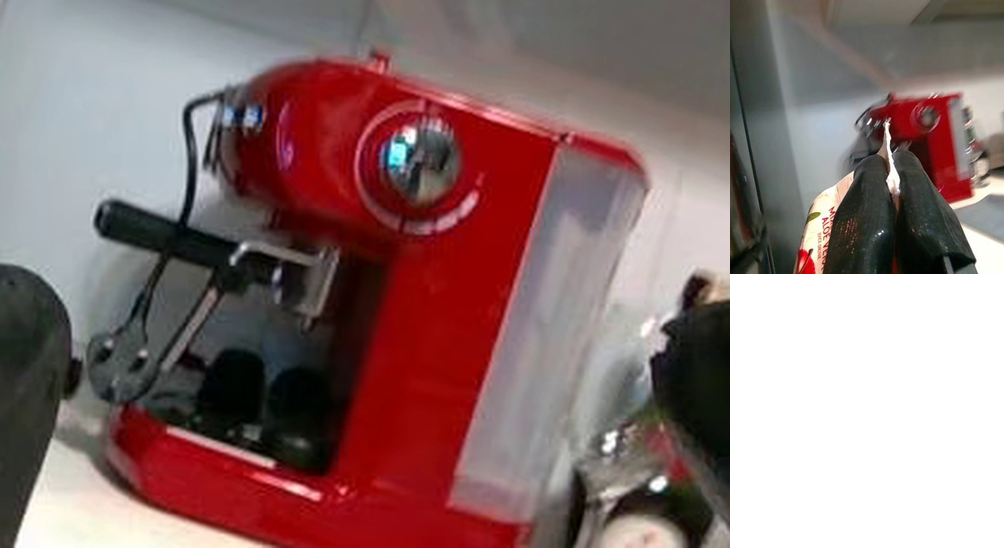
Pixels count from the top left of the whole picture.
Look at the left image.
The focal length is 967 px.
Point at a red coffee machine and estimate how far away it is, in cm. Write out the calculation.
Pixel: (373, 271)
Opposite edges: (93, 224), (577, 385)
Apparent size = sqrt((577 - 93)**2 + (385 - 224)**2) = 510 px
Actual size ~ 32.0 cm
Distance = focal length * actual size / apparent size = 967 * 32.0 / 510 = 60.7 cm
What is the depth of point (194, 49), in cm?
78.7
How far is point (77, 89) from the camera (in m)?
0.778
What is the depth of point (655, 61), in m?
0.803
